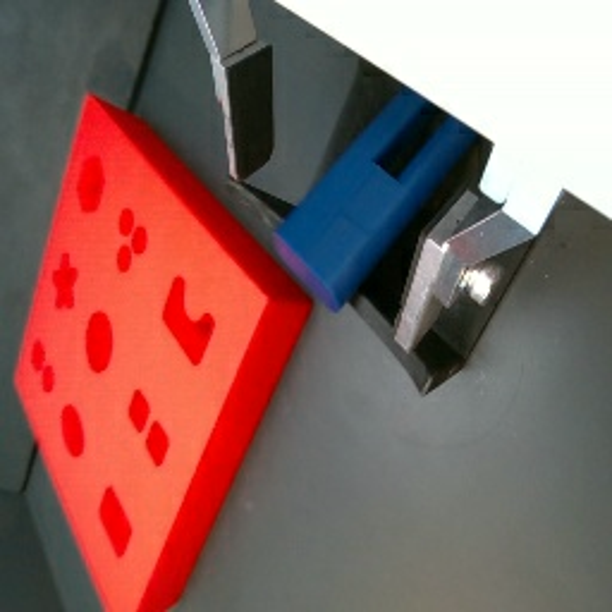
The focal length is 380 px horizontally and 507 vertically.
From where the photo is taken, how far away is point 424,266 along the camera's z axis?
11.0 centimetres

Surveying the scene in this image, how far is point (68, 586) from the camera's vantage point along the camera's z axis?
0.40m

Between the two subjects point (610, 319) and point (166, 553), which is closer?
point (610, 319)

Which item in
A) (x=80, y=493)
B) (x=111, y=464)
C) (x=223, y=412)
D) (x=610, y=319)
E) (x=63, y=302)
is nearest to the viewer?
(x=610, y=319)

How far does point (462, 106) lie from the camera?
73 mm

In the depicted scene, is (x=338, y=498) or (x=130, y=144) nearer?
(x=338, y=498)

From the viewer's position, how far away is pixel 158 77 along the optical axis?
33.2 cm

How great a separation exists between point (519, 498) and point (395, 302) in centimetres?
9.2

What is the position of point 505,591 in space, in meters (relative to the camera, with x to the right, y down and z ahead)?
(0.101, 0.104, 0.181)

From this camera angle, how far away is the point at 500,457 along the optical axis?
18.4 cm

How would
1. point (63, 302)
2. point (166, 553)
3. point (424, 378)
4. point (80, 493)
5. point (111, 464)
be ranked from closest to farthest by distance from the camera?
point (424, 378) < point (166, 553) < point (111, 464) < point (80, 493) < point (63, 302)

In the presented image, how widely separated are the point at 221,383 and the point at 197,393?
0.02 metres

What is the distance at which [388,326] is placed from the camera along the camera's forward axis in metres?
0.15

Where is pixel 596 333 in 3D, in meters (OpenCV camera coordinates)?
(0.132, 0.008, 0.164)

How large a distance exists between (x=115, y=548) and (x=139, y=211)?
18.7cm

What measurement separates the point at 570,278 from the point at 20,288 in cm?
46.1

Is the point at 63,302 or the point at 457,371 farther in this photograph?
the point at 63,302

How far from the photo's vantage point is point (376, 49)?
0.269 ft

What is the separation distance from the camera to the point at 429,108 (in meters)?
0.19

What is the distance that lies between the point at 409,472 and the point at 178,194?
0.624 feet

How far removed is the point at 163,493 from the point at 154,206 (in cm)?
14.4

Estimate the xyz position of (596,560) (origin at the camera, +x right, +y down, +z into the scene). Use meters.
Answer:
(0.130, 0.083, 0.163)

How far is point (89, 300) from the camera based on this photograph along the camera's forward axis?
296 millimetres
